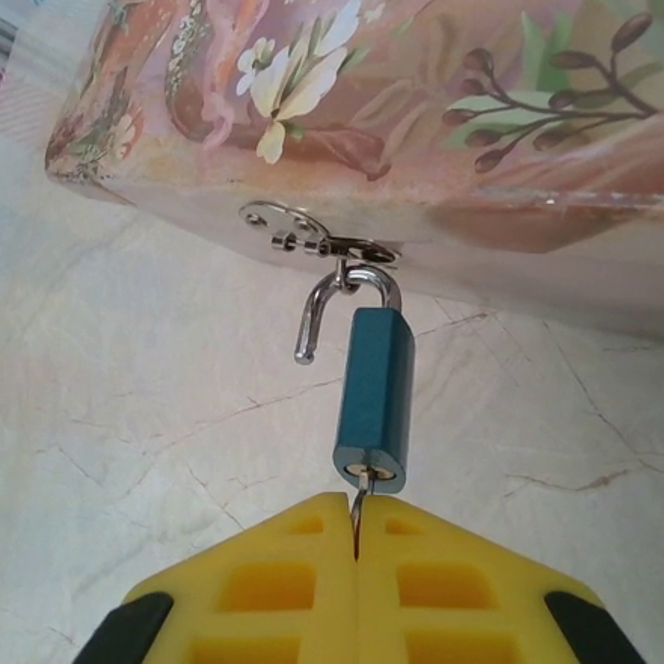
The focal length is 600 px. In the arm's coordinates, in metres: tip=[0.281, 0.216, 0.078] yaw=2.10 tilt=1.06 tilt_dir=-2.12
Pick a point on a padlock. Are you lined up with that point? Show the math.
Padlock: at (373, 393)
Spot straight below the gripper: (543, 538)
Offset right in the picture ≈ 0.008 m (measured in the arm's xy plane; from this camera angle, the point appears left of the landing spot)
Offset up in the picture ≈ 0.020 m
Picture right, in the arm's axes = (cos(yaw), sin(yaw)) = (cos(2.10), sin(2.10)) = (-0.505, 0.863)
Picture up, in the arm's axes = (-sin(yaw), cos(yaw)) = (-0.863, -0.505)
Move = offset right · picture right + offset up · picture up = 0.008 · (-0.505, 0.863) + 0.020 · (-0.863, -0.505) = (-0.021, -0.003) m
Goal = tip + move = (0.281, 0.216) + (-0.021, -0.003) = (0.260, 0.213) m
Length of the move = √((-0.021)² + (-0.003)²) = 0.021 m
Lined up (within 0.02 m)? 0.021 ≥ 0.02, so no
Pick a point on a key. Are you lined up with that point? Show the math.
Key: at (359, 498)
Spot straight below the gripper: (543, 538)
Offset right in the picture ≈ 0.005 m (measured in the arm's xy plane; from this camera angle, the point appears left of the landing spot)
Offset up in the picture ≈ 0.004 m
Picture right, in the arm's axes = (cos(yaw), sin(yaw)) = (cos(2.10), sin(2.10)) = (-0.505, 0.863)
Picture up, in the arm's axes = (-sin(yaw), cos(yaw)) = (-0.863, -0.505)
Move = offset right · picture right + offset up · picture up = 0.005 · (-0.505, 0.863) + 0.004 · (-0.863, -0.505) = (-0.006, 0.002) m
Goal = tip + move = (0.281, 0.216) + (-0.006, 0.002) = (0.275, 0.218) m
Length of the move = √((-0.006)² + 0.002²) = 0.006 m
Lined up (within 0.02 m)? 0.006 < 0.02, so yes
